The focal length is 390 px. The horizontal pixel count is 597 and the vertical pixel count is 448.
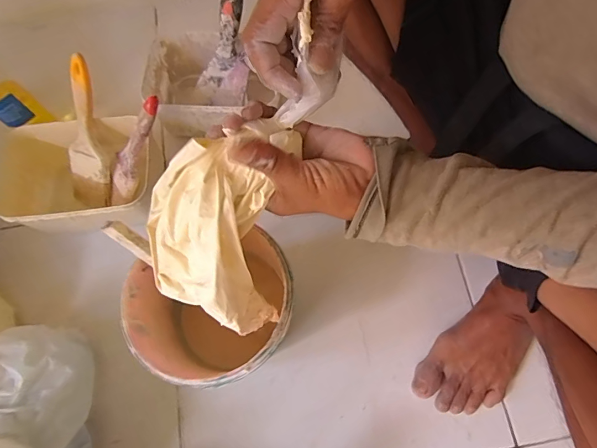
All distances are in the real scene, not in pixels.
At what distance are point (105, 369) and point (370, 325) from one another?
355 mm

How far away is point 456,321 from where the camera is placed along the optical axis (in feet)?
1.66

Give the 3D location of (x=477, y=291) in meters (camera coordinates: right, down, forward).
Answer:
(0.236, 0.088, 0.504)

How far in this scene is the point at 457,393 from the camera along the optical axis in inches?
18.50

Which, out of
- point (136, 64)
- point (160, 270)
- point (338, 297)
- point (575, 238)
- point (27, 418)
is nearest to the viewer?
point (575, 238)

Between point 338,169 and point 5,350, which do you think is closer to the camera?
point 338,169

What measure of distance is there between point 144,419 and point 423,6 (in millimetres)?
561

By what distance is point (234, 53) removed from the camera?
58.3 cm

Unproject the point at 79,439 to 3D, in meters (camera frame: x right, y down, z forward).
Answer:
(-0.243, 0.240, 0.445)

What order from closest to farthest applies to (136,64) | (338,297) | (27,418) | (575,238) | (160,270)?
1. (575,238)
2. (160,270)
3. (27,418)
4. (338,297)
5. (136,64)

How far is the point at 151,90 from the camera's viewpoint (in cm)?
58.6

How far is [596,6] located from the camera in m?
0.24

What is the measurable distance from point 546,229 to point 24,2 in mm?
938

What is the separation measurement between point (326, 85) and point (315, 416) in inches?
15.93

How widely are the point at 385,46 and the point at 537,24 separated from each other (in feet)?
0.43

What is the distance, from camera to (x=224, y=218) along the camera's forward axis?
28.9 cm

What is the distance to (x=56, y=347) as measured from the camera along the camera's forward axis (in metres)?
0.46

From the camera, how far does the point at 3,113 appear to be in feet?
1.79

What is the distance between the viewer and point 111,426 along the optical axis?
0.50 m

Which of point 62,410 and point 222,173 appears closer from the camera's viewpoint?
point 222,173

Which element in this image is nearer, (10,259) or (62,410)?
(62,410)

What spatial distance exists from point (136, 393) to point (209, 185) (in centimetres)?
37.0

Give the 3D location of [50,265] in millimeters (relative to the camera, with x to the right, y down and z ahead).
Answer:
(-354, 59, 573)
